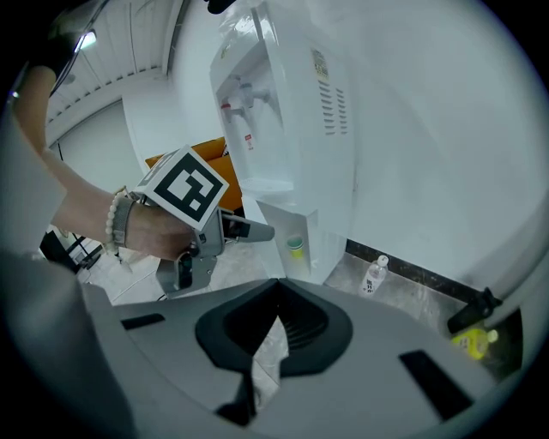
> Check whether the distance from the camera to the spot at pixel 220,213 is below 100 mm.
no
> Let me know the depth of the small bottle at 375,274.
around 332 mm
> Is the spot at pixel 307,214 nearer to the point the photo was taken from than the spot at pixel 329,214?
yes
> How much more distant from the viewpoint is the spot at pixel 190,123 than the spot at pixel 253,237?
around 1109 mm
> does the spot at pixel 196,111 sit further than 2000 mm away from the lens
no
